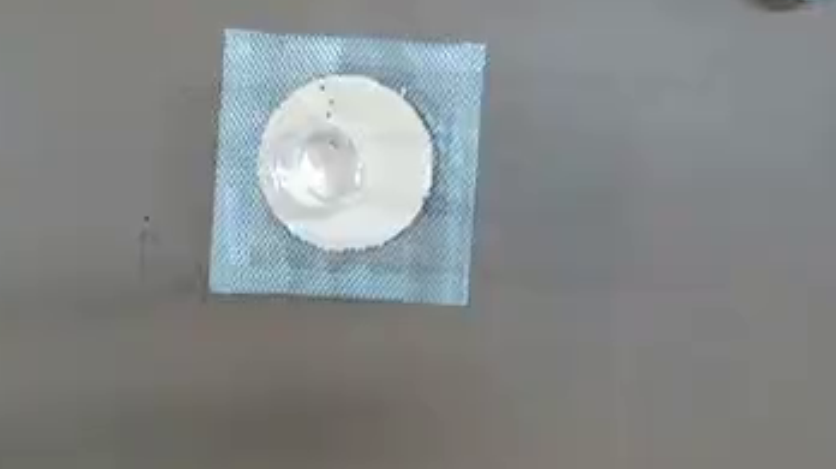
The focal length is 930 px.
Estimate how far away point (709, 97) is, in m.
0.558
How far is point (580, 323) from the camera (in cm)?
57.6
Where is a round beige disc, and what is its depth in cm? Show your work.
Position in the image: (344, 157)
Edge pixels: (345, 75), (345, 248)
Apparent span = 248 − 75 = 173 px
Actual span ≈ 8.2 cm
Depth = focal length × actual span / apparent span = 930 × 8.2 / 173 = 44.1 cm
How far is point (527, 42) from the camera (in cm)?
55.9
